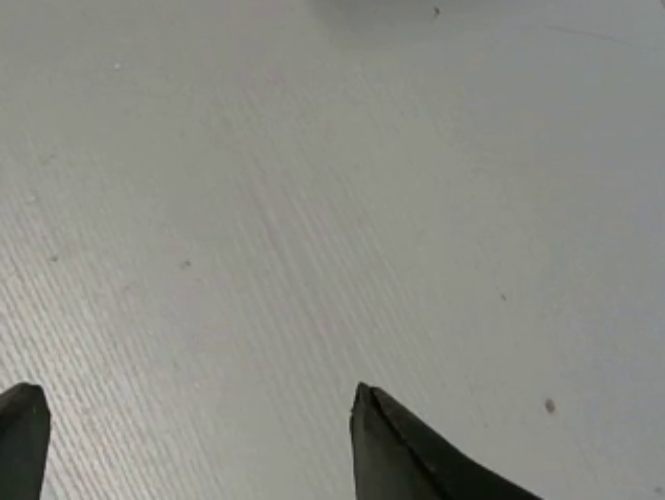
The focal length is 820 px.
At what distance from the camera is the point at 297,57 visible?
15.45 inches

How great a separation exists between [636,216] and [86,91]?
0.300 metres

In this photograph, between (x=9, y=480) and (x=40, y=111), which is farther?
(x=40, y=111)

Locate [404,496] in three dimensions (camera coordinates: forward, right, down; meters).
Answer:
(0.108, 0.009, 0.033)

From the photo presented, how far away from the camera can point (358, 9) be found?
1.374ft

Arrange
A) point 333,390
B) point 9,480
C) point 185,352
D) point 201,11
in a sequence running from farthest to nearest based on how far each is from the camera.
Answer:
point 201,11 → point 333,390 → point 185,352 → point 9,480

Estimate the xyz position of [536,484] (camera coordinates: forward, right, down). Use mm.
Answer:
(381, 93, 108)

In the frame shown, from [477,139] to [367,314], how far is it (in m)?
0.120

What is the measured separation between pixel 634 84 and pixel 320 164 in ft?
0.724

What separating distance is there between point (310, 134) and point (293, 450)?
5.67 inches

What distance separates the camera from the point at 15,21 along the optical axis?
33.0cm

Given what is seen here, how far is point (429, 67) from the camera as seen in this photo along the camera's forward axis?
0.429 meters

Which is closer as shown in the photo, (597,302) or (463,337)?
(463,337)

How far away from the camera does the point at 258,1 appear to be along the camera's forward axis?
1.285 ft

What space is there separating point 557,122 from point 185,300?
0.238 meters

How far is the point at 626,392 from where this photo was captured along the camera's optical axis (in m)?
0.424

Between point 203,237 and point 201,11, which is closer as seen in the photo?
point 203,237

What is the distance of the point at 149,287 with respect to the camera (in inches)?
12.67

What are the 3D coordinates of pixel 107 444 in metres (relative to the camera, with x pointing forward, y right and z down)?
(0.294, -0.084, 0.073)

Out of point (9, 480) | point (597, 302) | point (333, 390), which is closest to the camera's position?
point (9, 480)

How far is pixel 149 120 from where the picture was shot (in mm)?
345

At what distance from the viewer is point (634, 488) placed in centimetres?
40.8

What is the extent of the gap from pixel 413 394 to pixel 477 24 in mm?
207
